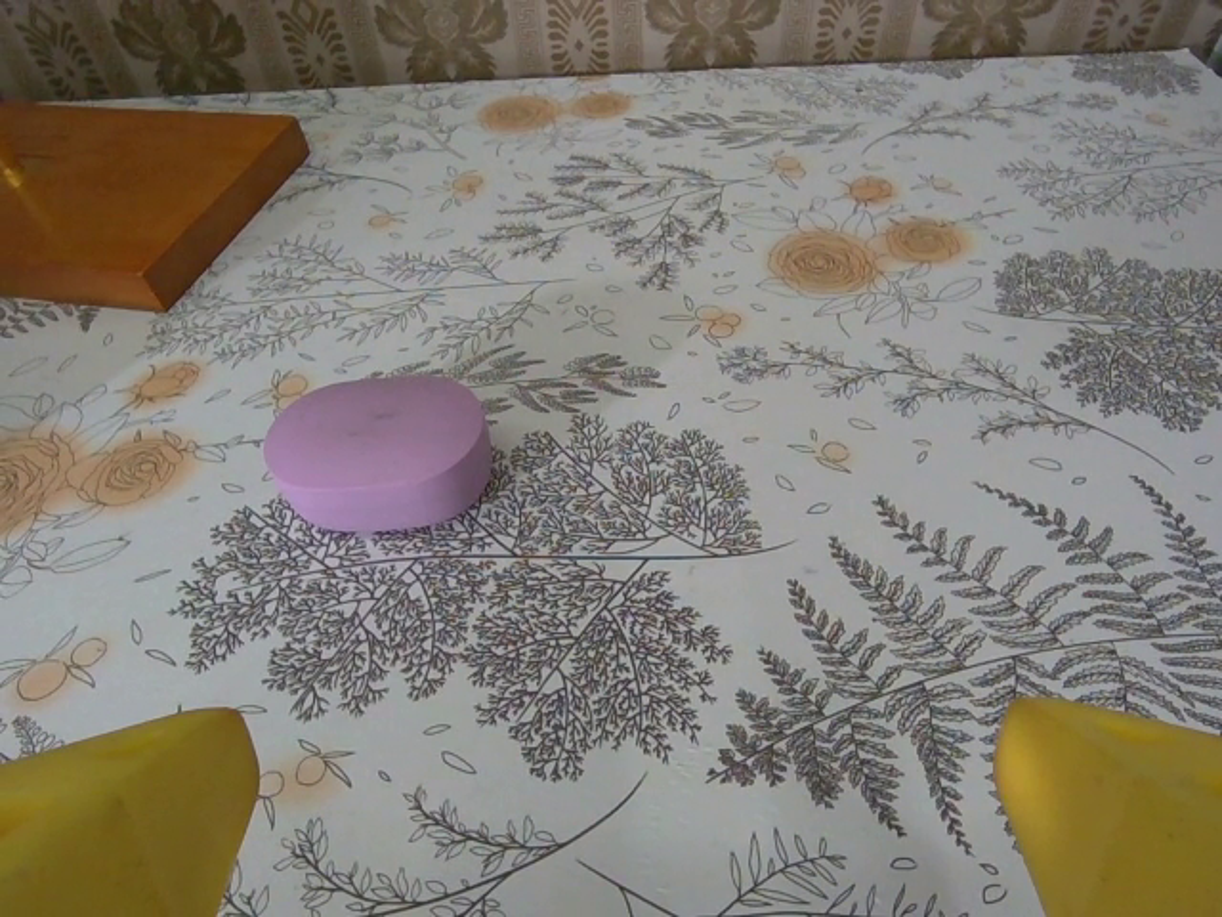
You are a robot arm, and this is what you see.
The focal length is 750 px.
Suppose the purple charging case at (375, 451) gets flicked horizontally so it leaves the picture as soon as possible. Does it go right or left? left
Splitting the image down the middle and listing items per half, on which half's list, right or left, does the purple charging case at (375, 451) not appear? right
